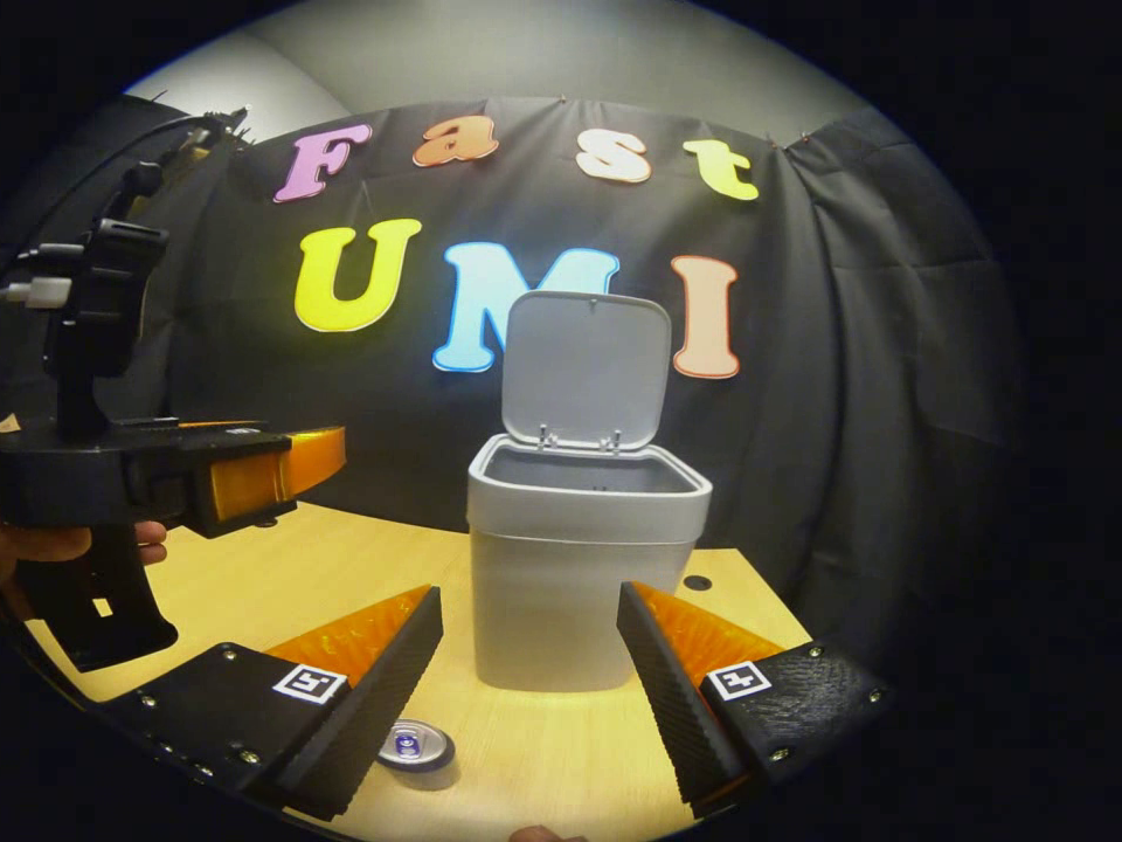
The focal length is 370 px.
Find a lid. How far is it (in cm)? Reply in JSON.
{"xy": [587, 337], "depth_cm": 41.3}
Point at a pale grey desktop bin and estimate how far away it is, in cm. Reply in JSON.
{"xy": [587, 504], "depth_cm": 24.1}
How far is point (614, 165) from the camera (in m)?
0.658
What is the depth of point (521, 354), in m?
0.417
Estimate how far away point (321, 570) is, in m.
0.464
